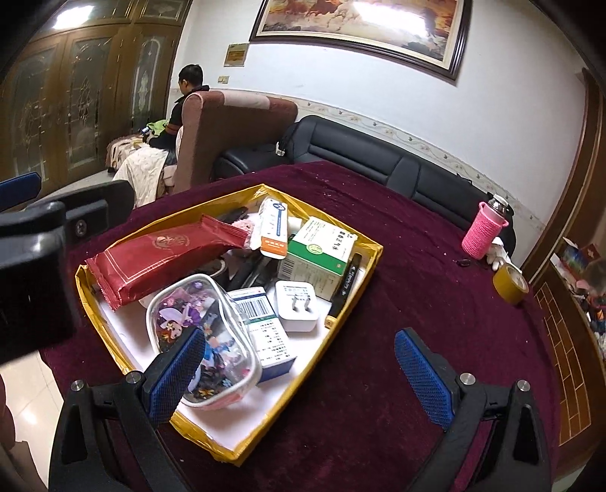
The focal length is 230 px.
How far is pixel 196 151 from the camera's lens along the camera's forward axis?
45.78 inches

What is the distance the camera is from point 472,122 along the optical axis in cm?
108.1

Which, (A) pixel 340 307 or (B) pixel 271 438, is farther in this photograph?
(A) pixel 340 307

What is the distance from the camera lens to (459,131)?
46.04 inches

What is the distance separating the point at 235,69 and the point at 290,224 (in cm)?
242.0

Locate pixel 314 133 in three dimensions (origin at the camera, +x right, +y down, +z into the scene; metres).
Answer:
(0.104, -0.926, 1.506)

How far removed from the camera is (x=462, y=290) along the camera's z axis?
1.199 feet

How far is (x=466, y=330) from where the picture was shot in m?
0.28

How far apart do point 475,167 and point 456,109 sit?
1.462 feet

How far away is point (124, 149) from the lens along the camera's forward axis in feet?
4.90

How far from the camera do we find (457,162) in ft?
4.24

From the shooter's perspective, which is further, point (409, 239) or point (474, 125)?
point (474, 125)

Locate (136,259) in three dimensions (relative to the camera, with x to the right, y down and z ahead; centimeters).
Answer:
(-14.0, -0.1, 16.5)

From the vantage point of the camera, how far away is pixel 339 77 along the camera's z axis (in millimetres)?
1388

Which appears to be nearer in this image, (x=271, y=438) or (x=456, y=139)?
(x=271, y=438)

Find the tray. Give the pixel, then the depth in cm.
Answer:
(372,252), 30.8 cm

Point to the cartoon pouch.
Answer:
(197,322)

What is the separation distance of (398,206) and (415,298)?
37.5 centimetres

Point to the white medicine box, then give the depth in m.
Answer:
(265, 329), 0.176 m

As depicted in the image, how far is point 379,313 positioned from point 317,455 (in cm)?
18.5
